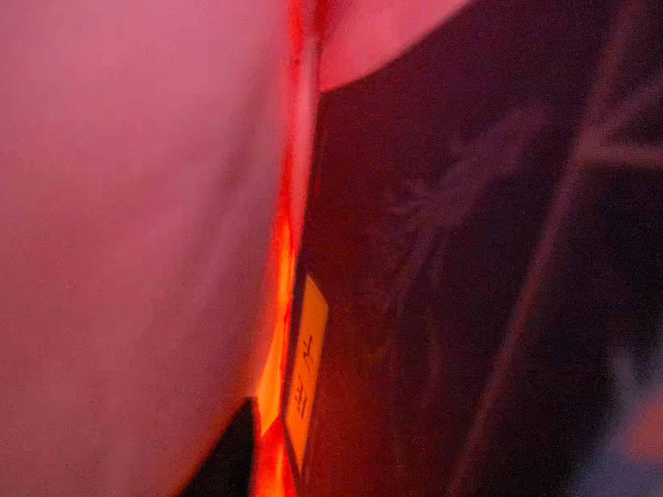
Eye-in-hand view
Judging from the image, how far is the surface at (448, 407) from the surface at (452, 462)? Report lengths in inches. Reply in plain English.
The surface at (448, 407) and the surface at (452, 462) sit about 0.9 inches from each other.
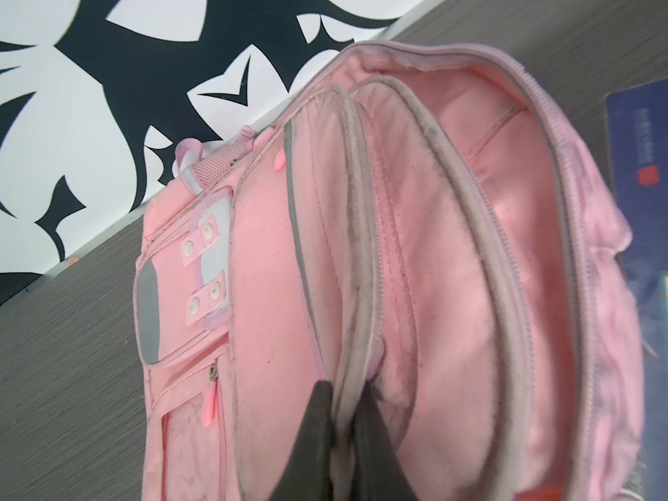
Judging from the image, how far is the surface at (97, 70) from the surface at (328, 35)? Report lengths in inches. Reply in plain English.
The surface at (97, 70) and the surface at (328, 35) sit about 11.1 inches from each other.
